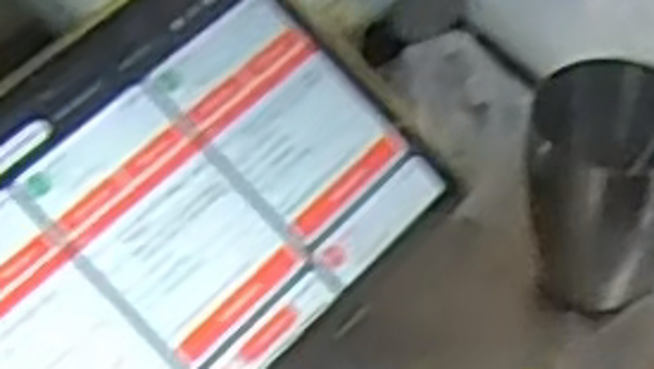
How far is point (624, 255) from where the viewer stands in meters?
0.63

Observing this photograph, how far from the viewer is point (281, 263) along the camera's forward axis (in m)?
0.59

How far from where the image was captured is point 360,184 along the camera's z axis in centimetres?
61.6

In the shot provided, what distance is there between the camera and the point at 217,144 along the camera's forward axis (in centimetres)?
59.7

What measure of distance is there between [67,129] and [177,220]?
59 millimetres

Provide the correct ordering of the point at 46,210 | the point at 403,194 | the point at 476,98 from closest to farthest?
the point at 46,210 → the point at 403,194 → the point at 476,98

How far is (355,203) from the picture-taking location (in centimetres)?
61.2

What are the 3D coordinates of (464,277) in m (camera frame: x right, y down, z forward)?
(0.067, 0.045, 0.673)

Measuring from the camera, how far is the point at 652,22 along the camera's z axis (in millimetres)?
758

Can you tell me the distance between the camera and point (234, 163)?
0.60 meters

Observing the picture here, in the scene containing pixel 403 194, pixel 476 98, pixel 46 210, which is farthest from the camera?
pixel 476 98

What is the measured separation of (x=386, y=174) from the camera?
62.4 cm

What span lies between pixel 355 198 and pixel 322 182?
17 millimetres

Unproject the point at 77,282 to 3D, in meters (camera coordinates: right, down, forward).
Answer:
(-0.101, 0.039, 0.553)

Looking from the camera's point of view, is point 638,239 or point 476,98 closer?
point 638,239

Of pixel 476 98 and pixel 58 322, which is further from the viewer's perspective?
pixel 476 98

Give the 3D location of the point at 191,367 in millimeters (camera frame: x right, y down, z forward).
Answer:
(-55, 74, 555)

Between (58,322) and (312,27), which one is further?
(312,27)

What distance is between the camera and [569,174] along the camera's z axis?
0.63 meters

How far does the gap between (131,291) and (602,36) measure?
33.1cm

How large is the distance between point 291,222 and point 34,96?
123 millimetres

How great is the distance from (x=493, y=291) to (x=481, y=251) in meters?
0.02

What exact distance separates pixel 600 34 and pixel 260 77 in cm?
22.9
